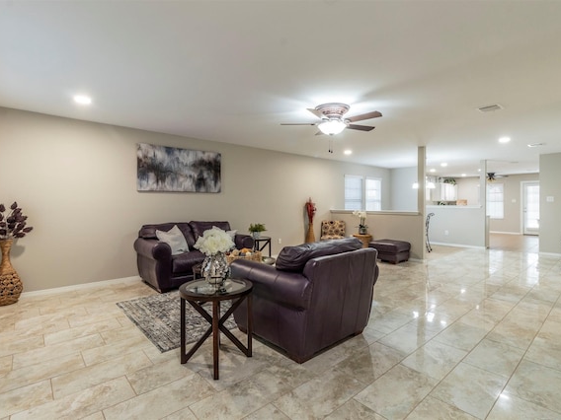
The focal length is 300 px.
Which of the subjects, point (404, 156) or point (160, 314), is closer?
point (160, 314)

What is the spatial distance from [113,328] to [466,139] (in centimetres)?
656

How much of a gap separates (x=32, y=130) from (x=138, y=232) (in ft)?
6.55

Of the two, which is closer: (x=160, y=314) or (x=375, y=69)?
(x=375, y=69)

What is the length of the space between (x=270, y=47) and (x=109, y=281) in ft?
14.0

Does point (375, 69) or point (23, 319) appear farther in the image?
point (23, 319)

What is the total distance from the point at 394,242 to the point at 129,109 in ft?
18.5

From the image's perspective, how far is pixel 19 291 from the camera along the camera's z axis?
153 inches

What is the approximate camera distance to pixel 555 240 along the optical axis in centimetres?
725

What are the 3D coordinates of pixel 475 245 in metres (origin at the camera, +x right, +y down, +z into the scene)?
(5.37, 0.96, 8.33)

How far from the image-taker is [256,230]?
5591 mm

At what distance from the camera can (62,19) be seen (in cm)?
210

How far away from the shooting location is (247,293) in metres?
2.36

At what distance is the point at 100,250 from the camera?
4.70 metres

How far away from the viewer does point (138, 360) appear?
8.20 feet

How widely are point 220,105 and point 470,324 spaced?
3821 mm

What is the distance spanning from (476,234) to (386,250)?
365 centimetres

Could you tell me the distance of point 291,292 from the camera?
2.33m

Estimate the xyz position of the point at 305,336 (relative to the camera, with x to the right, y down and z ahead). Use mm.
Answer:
(197, 993, 2376)

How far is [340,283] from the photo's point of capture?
99.9 inches

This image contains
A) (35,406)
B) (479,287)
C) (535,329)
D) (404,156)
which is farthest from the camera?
(404,156)

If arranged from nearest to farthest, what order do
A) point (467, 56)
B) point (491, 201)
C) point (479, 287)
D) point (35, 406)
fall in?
1. point (35, 406)
2. point (467, 56)
3. point (479, 287)
4. point (491, 201)

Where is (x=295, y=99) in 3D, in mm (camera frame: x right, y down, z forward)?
(182, -1317, 3601)
